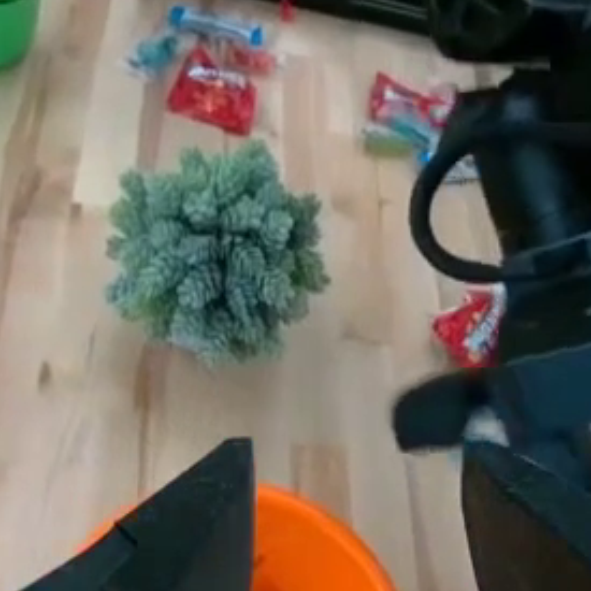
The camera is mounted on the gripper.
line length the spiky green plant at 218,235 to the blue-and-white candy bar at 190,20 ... 0.375 m
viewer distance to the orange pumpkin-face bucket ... 0.354 m
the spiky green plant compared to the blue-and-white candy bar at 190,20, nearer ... the spiky green plant
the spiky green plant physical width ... 0.128 m
